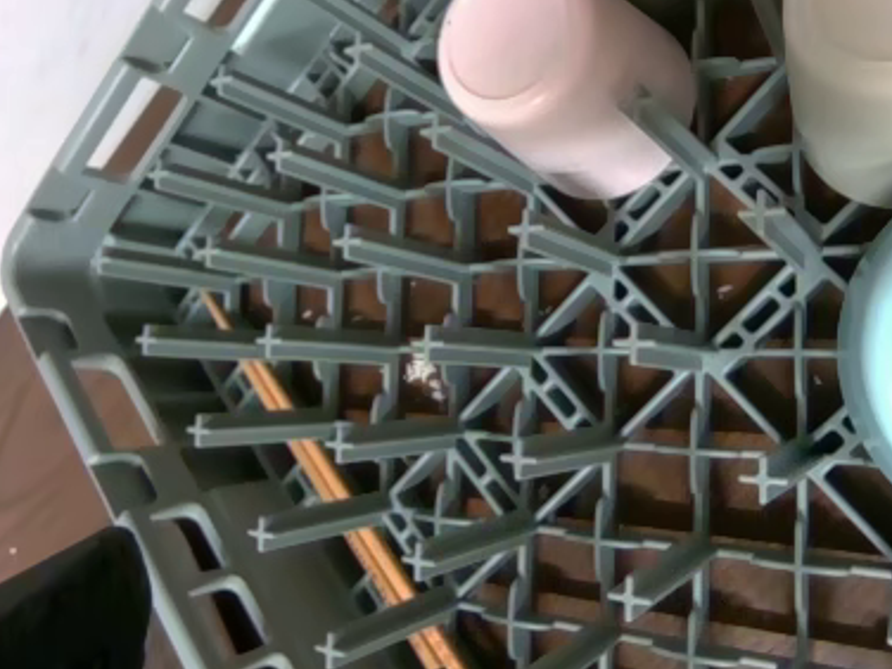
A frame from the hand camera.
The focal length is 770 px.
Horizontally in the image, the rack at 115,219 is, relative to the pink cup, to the left.
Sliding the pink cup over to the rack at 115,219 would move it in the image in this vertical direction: down.
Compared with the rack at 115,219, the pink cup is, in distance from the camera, closer.
